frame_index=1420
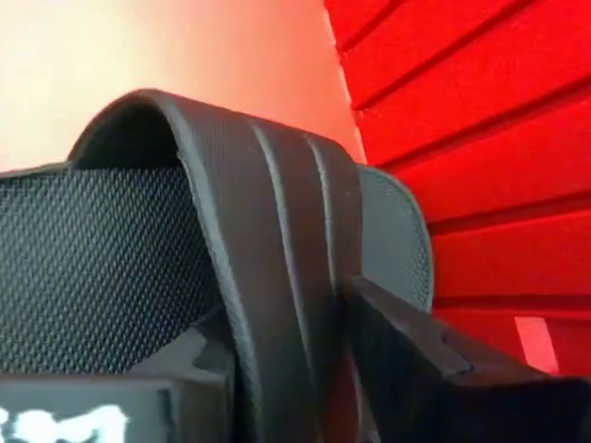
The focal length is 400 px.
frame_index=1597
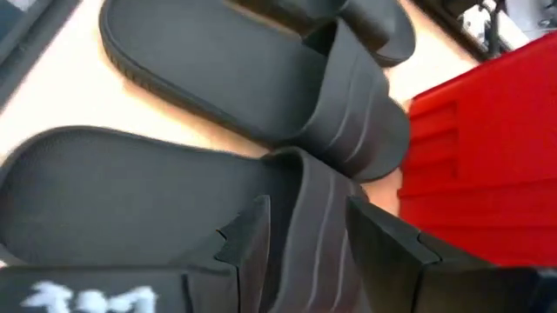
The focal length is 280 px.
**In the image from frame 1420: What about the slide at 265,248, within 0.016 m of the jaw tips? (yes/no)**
No.

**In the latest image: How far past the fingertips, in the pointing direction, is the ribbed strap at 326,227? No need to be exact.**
About 0.05 m.

